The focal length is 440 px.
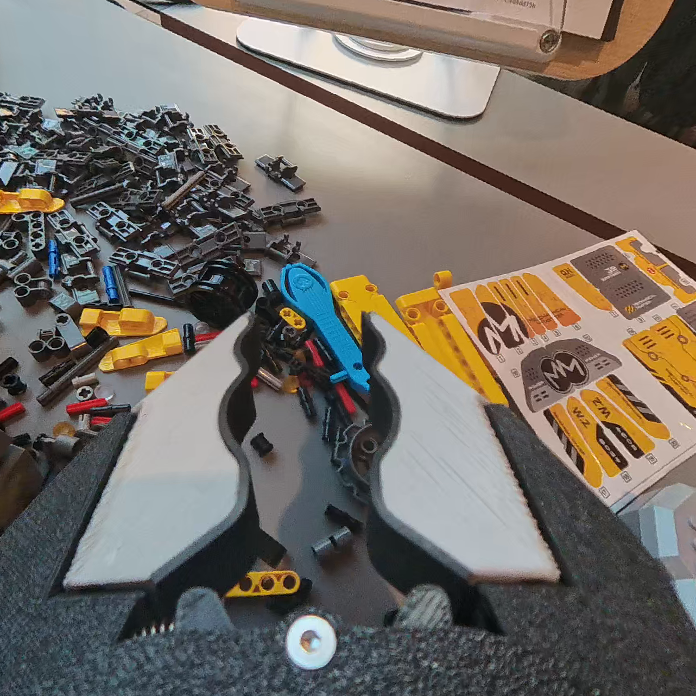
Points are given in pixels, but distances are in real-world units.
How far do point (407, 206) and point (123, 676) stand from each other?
29.3 cm

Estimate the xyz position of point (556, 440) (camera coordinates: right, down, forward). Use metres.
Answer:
(0.097, 0.044, 0.212)

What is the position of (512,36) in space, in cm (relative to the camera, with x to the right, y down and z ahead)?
(10.1, -19.5, 28.9)

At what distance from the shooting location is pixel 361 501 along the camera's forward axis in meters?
0.185

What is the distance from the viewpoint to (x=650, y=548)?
173 mm

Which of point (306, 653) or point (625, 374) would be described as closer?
point (306, 653)

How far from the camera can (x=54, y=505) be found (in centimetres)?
6.8

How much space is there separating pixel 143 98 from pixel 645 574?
1.254ft

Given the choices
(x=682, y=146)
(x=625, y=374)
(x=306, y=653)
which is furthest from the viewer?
(x=682, y=146)

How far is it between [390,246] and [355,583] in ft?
0.624

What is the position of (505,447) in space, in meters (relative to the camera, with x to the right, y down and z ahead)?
(0.030, 0.019, 0.087)

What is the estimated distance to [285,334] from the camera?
0.219 m

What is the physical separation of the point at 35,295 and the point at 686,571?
0.297 meters

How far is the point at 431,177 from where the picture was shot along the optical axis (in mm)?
323

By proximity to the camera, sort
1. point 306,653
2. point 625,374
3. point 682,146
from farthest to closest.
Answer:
point 682,146, point 625,374, point 306,653

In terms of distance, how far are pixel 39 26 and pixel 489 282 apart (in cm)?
40.7

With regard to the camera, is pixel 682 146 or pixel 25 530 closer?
pixel 25 530

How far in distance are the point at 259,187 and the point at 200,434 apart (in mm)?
237

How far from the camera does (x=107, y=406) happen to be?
18.2 centimetres

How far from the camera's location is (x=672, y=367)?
262 mm

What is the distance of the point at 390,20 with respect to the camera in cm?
28.3

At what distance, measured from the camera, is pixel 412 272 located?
268mm
